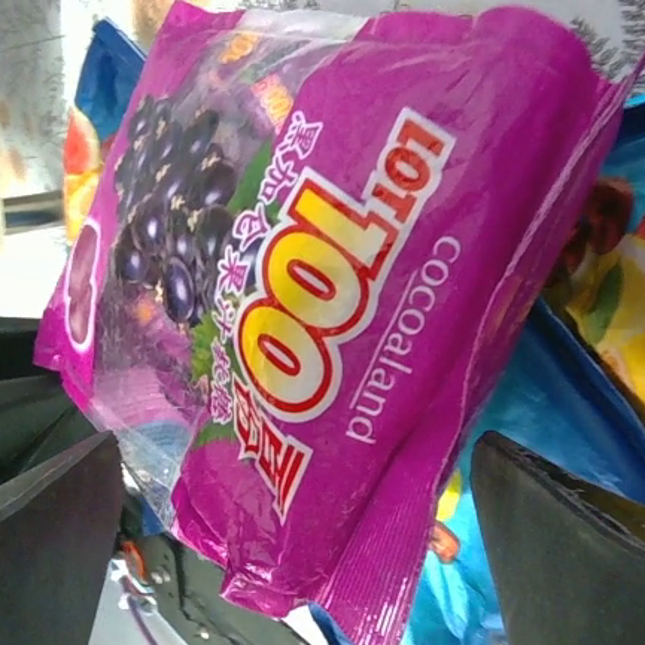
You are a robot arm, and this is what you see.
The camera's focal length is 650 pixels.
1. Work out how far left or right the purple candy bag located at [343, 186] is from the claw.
Right: 9 millimeters.
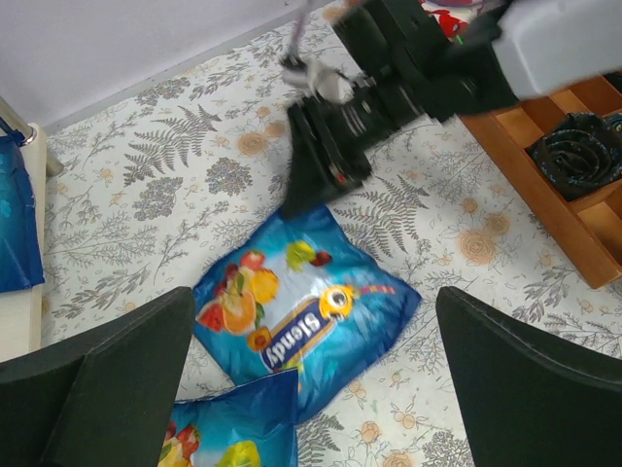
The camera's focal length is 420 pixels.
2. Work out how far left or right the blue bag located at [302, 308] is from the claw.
Left: 18 millimeters.
